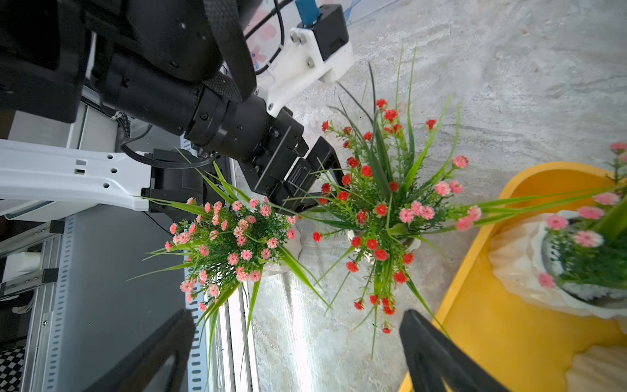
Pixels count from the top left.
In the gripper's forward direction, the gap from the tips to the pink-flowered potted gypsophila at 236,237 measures 11 cm.
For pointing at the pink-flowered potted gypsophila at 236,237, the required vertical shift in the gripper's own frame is down.
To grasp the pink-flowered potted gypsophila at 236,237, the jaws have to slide left.
